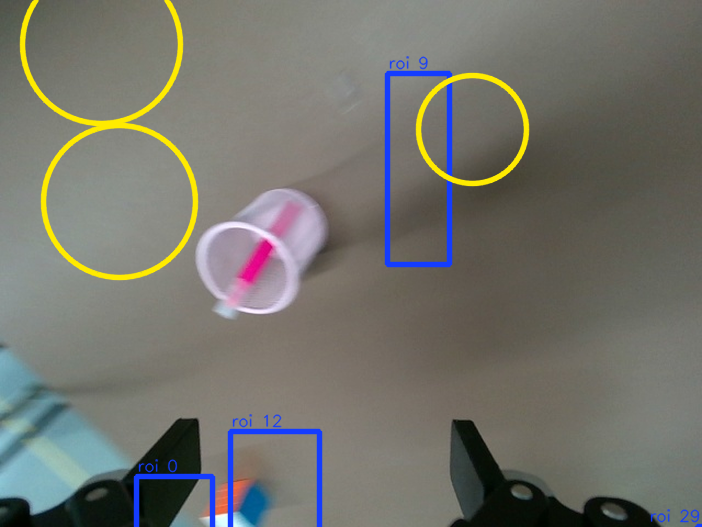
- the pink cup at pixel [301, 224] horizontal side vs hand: Left.
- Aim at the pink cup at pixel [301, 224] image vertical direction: Up.
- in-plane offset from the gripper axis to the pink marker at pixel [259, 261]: 0.078 m to the left, then 0.048 m up.
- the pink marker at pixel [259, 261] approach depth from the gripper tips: 0.235 m.
